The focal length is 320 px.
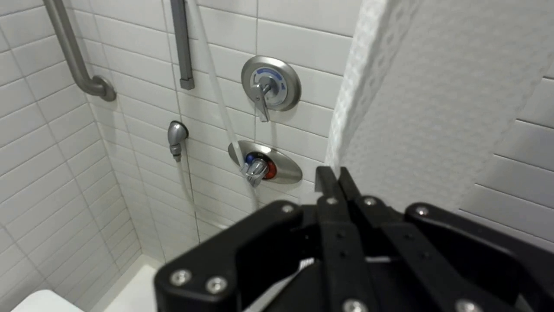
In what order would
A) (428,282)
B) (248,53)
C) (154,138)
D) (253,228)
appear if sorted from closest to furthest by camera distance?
(428,282) < (253,228) < (248,53) < (154,138)

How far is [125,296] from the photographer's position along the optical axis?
5.069 feet

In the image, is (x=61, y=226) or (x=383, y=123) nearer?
(x=383, y=123)

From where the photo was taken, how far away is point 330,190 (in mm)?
139

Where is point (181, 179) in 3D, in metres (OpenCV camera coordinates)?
(-0.330, 0.078, 1.089)

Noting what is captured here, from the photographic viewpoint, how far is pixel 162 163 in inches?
42.85

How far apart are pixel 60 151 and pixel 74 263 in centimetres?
50.3

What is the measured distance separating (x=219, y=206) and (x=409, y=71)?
0.929 meters

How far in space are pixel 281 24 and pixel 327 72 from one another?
0.126m

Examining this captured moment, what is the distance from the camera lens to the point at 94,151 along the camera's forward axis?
113.7 cm

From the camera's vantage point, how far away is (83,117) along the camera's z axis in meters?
1.044

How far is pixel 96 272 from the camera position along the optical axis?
1384 millimetres

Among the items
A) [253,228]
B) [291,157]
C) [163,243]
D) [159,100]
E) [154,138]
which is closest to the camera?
[253,228]

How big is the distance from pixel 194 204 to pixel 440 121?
101.6 cm

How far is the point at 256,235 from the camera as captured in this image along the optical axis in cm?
10.3

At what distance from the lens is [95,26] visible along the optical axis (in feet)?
2.733

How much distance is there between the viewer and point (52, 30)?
85.3 centimetres

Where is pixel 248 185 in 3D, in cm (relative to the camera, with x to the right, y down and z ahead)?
(-8.6, 8.6, 94.9)

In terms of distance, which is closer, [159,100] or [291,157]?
[291,157]

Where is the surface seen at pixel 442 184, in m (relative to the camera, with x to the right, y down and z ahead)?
(0.149, 0.026, 0.287)

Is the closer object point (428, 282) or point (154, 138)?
point (428, 282)

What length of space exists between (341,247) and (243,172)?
752 mm

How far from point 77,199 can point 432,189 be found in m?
1.214
